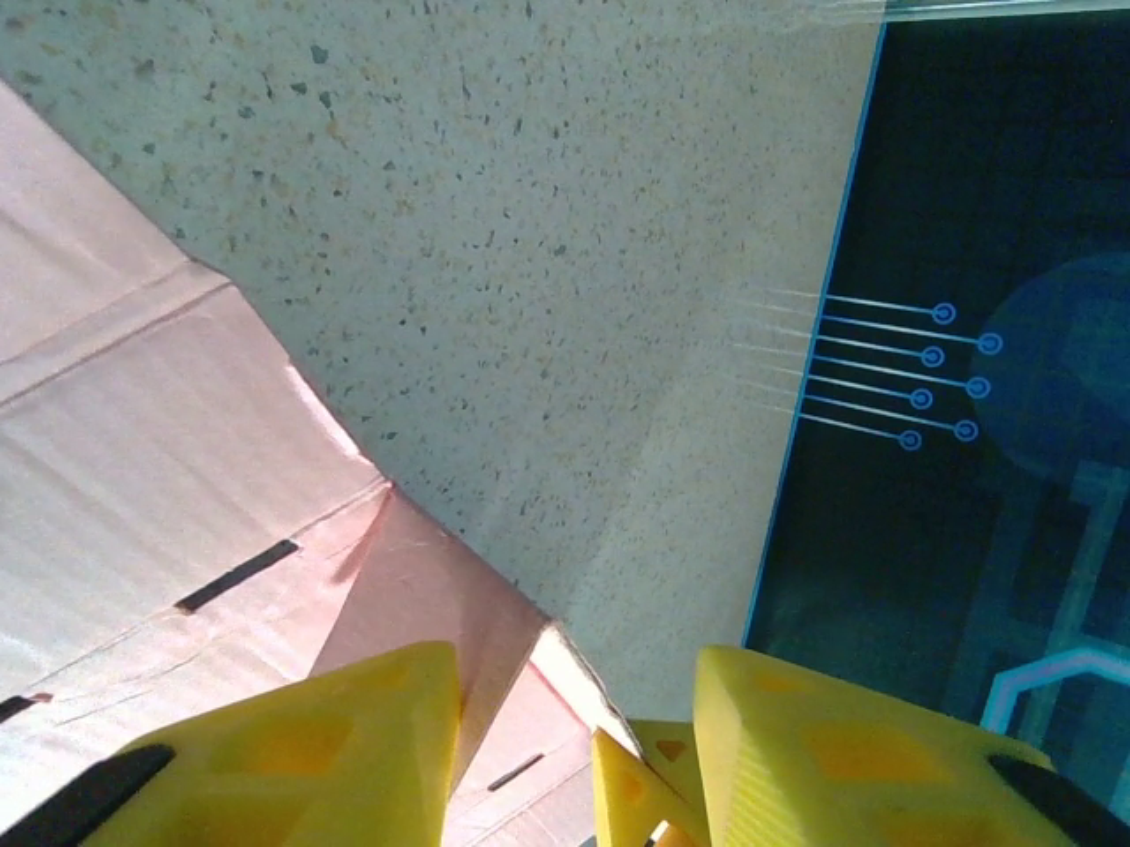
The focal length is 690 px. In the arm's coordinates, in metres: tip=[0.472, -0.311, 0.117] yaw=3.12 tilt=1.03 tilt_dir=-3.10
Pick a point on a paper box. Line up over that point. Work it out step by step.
Paper box: at (195, 516)
Spot straight below the gripper: (205, 505)
Gap right in the picture ≈ -0.002 m
Gap up in the picture ≈ -0.002 m
Picture right, in the arm's axes = (cos(yaw), sin(yaw)) = (cos(3.12), sin(3.12)) = (-1.000, 0.022)
Picture up, in the arm's axes = (-sin(yaw), cos(yaw)) = (-0.022, -1.000)
Move = gap right × picture right + gap up × picture up = -0.002 × (-1.000, 0.022) + (-0.002) × (-0.022, -1.000) = (0.002, 0.002) m
New position = tip + move = (0.472, -0.311) + (0.002, 0.002) = (0.474, -0.309) m
Length of the move = √(0.002² + 0.002²) = 0.003 m
Lined up already (within 0.02 m)? 0.003 < 0.02, so yes
